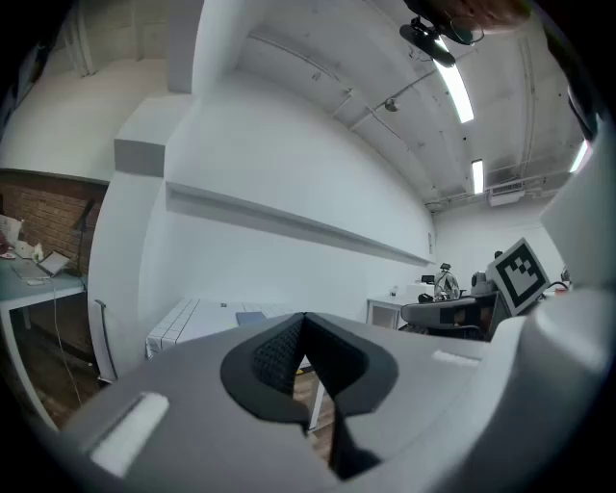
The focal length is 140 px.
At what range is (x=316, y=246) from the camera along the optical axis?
1.369m

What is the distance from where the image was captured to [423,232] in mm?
2947

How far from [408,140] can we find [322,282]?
2826 mm

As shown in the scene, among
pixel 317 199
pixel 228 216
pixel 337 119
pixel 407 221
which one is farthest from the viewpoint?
pixel 407 221

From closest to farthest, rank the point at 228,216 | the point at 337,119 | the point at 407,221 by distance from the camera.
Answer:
the point at 228,216 → the point at 337,119 → the point at 407,221

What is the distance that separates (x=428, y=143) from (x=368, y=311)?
120.47 inches

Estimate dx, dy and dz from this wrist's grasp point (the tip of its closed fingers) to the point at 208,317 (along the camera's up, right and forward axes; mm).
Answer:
(-308, -501, 490)

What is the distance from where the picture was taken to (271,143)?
41.58 inches

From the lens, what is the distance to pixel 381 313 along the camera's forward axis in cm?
188.8

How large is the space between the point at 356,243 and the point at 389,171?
1637 mm

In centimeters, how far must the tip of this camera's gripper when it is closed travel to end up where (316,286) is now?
126.8

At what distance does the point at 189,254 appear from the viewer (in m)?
0.823

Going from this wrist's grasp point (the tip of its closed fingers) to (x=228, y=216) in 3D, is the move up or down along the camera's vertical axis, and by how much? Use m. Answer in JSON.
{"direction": "up", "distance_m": 0.266}

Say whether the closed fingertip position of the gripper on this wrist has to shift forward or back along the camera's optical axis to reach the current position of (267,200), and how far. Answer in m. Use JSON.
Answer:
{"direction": "forward", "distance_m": 0.886}

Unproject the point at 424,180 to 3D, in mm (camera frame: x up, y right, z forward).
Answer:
(1454, 2646, 2585)

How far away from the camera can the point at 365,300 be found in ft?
5.573

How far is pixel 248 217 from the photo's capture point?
106.4 cm

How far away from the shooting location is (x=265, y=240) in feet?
3.672

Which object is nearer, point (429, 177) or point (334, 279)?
point (334, 279)

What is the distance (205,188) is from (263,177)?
41.0 centimetres

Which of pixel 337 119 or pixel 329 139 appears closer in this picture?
pixel 329 139

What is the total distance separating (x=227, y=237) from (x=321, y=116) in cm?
179.4

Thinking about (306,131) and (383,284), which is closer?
(306,131)

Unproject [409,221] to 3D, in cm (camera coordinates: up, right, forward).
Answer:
(44.1, 194.9, 242.2)

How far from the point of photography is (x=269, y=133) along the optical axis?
1.054m

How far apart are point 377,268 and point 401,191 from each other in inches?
66.28

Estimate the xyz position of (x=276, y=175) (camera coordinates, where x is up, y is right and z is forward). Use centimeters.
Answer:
(54.0, -23.8, 105.6)
